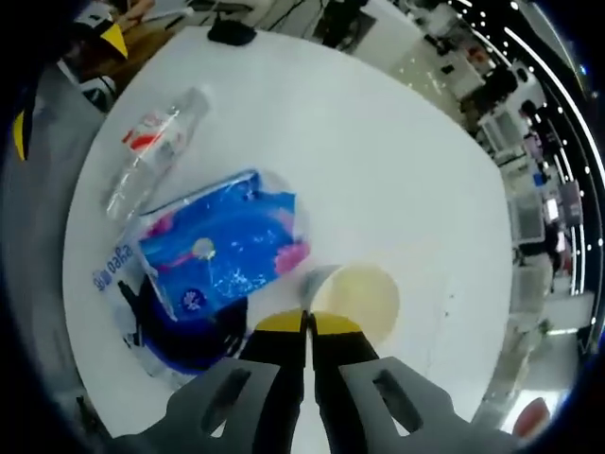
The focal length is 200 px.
Find the depth of the surface at (333, 202). (Unit: millimetres) Return JSON.
Answer: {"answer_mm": 229}
Find the depth of the surface at (305, 102). (Unit: millimetres) Return JSON.
Answer: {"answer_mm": 248}
Find the depth of the surface at (136, 174). (Unit: millimetres) Return JSON.
Answer: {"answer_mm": 131}
Find the depth of the surface at (398, 122). (Unit: millimetres) Return JSON.
Answer: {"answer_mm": 311}
Find the depth of the surface at (177, 252). (Unit: millimetres) Return JSON.
Answer: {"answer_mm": 126}
Find the depth of the surface at (276, 123). (Unit: millimetres) Return JSON.
Answer: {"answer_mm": 226}
